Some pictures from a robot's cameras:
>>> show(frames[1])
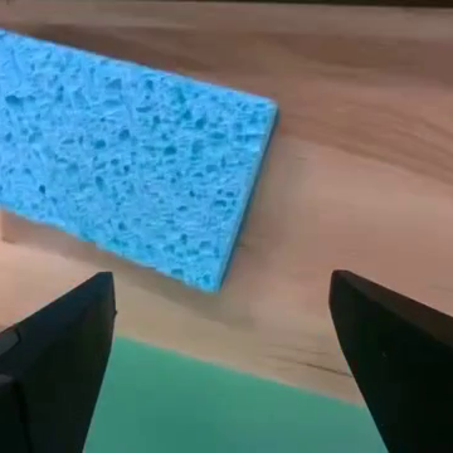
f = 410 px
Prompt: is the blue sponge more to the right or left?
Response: left

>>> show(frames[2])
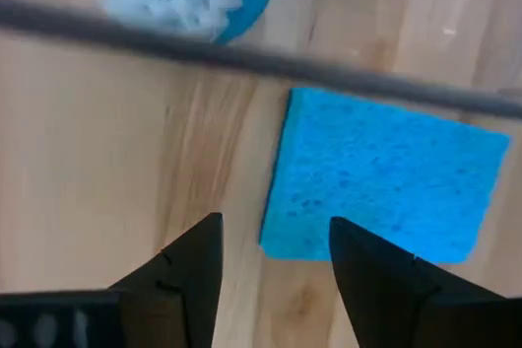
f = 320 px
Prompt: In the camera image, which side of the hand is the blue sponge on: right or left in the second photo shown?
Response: right

